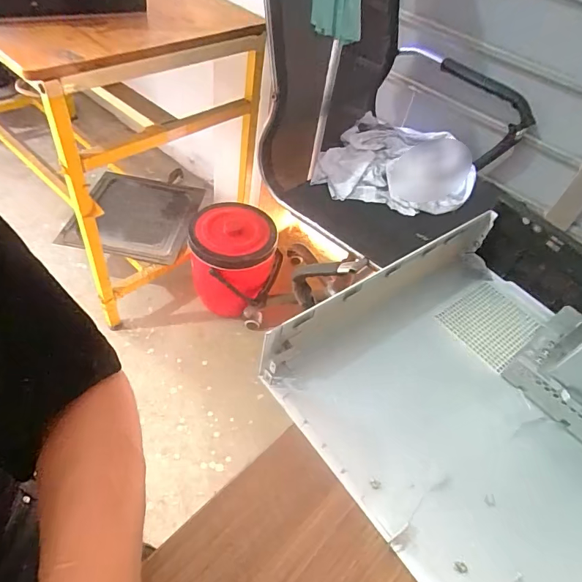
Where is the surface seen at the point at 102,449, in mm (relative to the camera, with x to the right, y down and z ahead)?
(-115, 96, 255)

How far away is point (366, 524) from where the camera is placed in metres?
0.32

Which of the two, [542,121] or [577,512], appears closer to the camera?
[577,512]

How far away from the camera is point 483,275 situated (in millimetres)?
518

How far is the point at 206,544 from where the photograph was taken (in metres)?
0.29

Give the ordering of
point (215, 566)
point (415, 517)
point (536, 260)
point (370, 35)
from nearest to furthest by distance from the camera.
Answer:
1. point (215, 566)
2. point (415, 517)
3. point (536, 260)
4. point (370, 35)

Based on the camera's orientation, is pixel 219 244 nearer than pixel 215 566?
No

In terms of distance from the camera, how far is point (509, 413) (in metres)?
0.39

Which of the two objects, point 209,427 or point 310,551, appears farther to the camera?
point 209,427

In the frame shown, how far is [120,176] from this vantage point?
1376mm

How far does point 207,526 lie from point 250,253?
0.85 metres

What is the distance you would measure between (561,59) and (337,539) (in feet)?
3.99

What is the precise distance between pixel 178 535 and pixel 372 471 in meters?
0.15

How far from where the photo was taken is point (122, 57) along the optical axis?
0.76 m

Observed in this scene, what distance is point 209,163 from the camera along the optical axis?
157.0 centimetres

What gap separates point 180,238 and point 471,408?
1002 mm

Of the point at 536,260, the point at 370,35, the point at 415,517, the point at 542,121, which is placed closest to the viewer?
the point at 415,517

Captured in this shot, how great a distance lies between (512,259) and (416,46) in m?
0.81

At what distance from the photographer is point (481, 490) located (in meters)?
0.35

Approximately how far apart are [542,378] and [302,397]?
0.22 metres

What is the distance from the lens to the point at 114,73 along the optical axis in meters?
0.76

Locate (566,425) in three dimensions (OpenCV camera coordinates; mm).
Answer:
(252, 123, 393)

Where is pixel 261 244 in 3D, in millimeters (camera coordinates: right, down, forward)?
(-79, -122, 1125)
